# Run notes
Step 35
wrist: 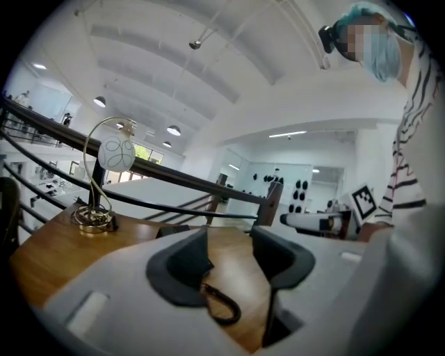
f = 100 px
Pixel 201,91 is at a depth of 3.3 m.
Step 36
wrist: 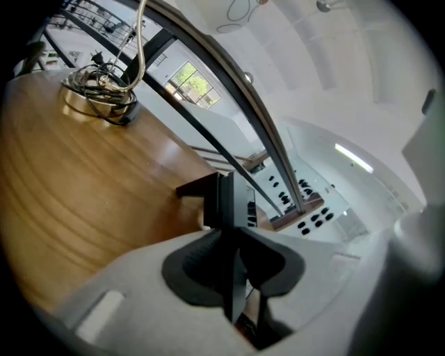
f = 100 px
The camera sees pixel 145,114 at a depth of 0.2 m.
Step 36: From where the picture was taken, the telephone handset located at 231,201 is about 0.1 m away.
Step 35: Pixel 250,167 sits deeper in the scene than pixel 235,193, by 4.4 m.
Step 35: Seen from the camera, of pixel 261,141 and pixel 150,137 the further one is pixel 150,137.
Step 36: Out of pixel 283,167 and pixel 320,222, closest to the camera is pixel 283,167.
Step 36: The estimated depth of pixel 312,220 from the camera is 2.8 m.
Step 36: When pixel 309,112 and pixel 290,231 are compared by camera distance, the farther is pixel 290,231.
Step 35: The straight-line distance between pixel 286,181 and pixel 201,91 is 4.8 m.
